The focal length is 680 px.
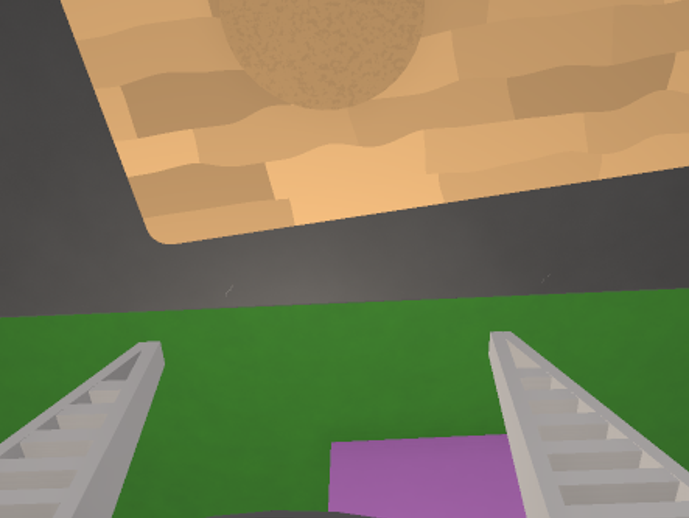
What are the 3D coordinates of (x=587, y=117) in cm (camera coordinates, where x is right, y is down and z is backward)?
(12.1, -7.1, -32.9)

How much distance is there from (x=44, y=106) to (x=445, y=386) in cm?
127.4

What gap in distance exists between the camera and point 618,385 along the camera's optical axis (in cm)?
149.2

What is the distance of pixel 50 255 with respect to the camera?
0.378 m

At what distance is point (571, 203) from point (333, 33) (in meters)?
0.154

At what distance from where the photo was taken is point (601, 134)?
1.096ft

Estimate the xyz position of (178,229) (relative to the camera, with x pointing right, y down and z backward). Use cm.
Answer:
(-8.8, -1.6, -36.7)

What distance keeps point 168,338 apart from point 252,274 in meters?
1.113

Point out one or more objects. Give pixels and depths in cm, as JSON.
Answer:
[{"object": "coaster", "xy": [321, 3], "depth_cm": 30.1}]

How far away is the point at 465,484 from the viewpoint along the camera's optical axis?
4.777 ft

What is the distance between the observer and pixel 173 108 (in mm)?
332

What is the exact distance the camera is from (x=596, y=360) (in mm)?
1456

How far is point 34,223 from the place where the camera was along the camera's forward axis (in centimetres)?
36.8

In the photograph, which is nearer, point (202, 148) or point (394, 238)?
point (202, 148)

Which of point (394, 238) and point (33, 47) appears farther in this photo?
point (394, 238)

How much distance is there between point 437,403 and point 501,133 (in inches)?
49.64

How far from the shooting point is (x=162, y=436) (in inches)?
62.46
